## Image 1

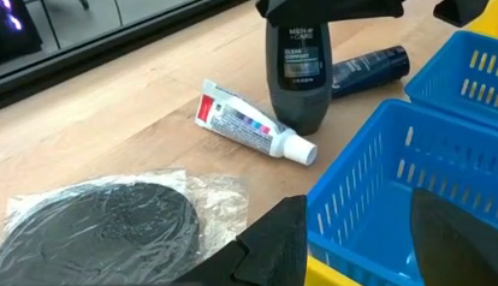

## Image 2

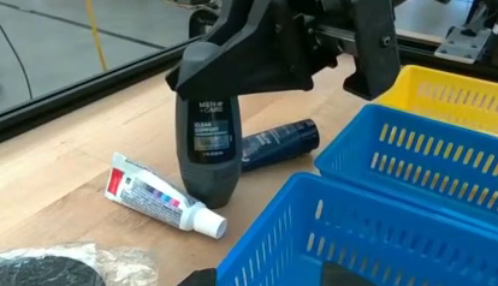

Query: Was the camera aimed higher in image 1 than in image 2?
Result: no
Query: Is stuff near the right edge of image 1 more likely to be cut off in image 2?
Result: no
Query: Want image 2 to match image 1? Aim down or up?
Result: down
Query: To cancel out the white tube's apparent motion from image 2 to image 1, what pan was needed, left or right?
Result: right
